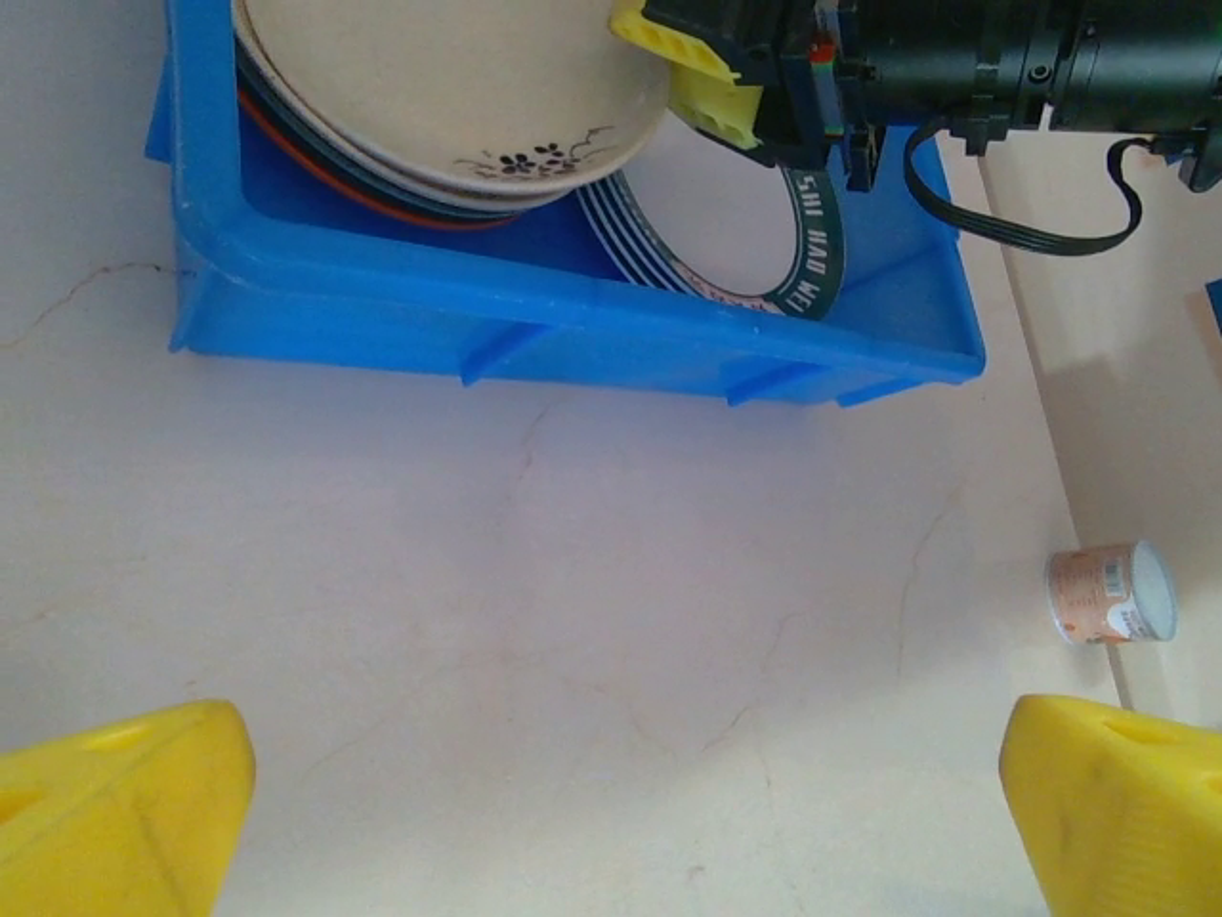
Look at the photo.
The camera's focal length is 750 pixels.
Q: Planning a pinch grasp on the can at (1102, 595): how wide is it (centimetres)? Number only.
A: 8.9
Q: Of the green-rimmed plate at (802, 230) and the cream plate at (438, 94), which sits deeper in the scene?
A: green-rimmed plate
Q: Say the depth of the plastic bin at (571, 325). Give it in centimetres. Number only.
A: 22.3
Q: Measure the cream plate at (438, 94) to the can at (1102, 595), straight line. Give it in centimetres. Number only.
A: 56.1
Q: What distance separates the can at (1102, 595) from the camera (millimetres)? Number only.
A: 552
